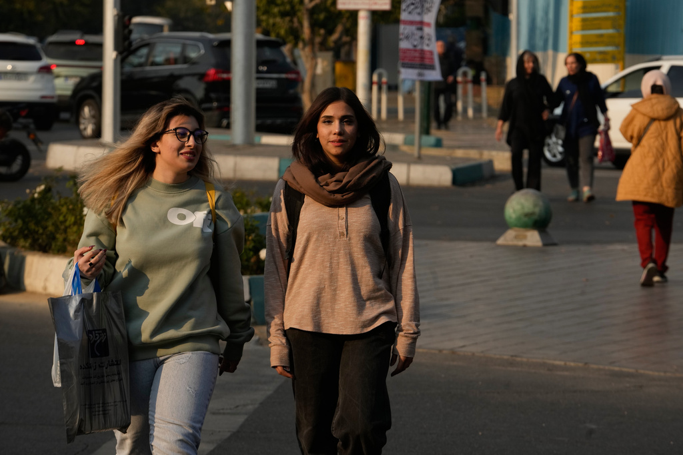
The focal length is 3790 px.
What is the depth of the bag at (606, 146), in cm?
4170.0
